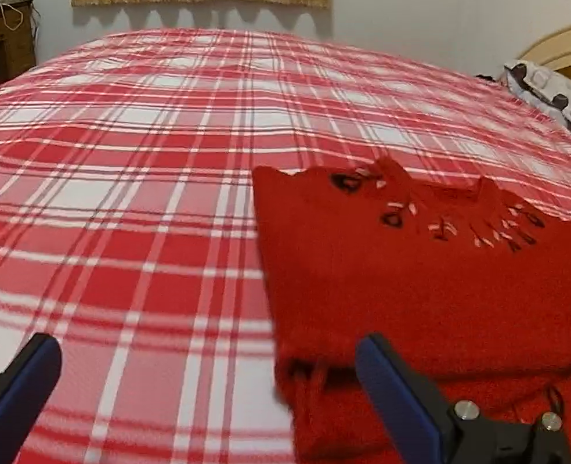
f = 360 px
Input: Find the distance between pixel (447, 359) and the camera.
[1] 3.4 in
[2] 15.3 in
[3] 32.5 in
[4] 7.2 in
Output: 4
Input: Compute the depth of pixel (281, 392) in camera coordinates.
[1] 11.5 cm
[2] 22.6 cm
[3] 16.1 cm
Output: 3
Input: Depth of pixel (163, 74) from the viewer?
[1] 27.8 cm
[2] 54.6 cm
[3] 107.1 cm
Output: 2
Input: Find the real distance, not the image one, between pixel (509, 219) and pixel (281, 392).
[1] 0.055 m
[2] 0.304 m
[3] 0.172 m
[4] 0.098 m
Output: 2
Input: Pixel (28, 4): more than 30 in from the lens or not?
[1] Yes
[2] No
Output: 1
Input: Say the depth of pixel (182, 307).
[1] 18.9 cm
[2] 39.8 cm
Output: 1
